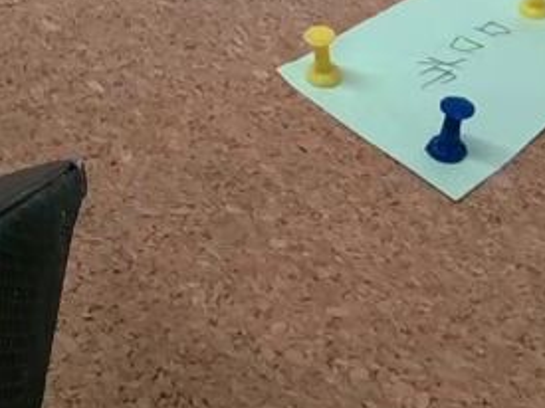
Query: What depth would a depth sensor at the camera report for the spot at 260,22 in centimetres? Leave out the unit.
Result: 18.2
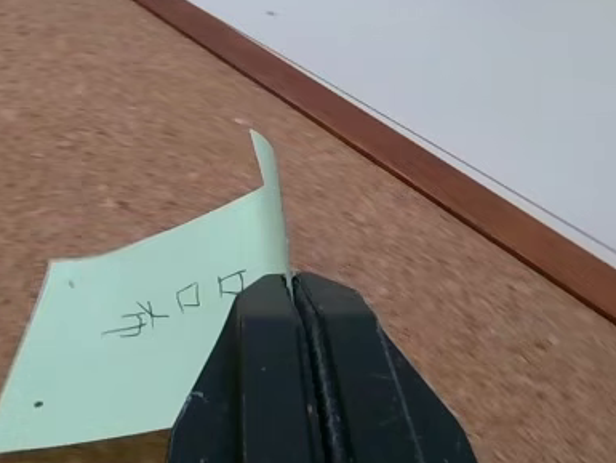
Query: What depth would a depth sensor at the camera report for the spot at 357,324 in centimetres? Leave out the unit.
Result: 7.9
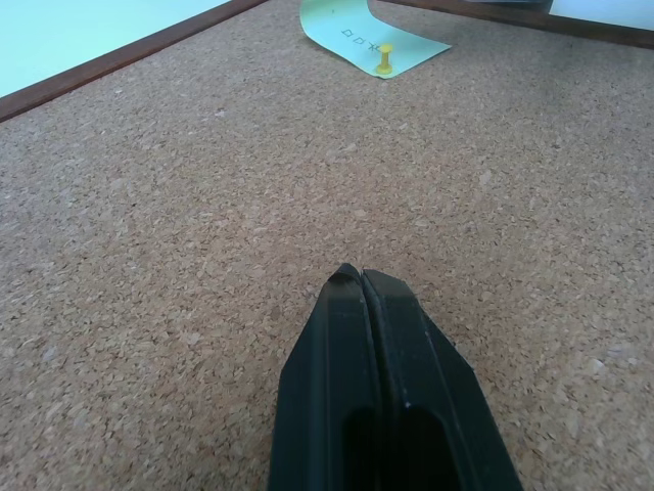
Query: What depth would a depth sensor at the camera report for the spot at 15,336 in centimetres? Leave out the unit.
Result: 10.2
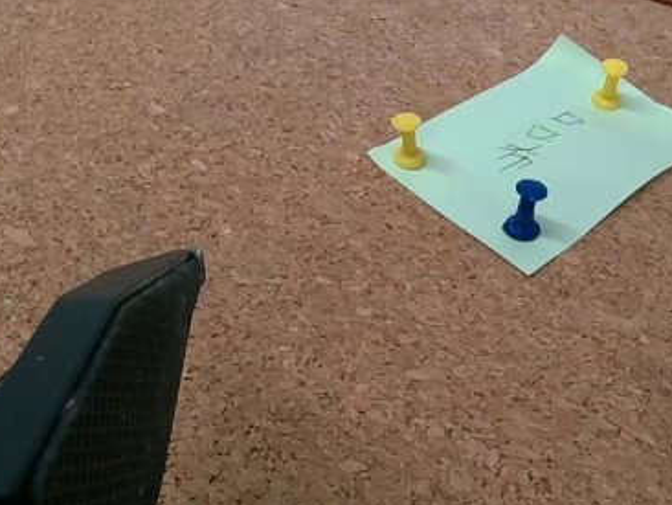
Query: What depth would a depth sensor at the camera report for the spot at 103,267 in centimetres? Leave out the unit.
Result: 14.7
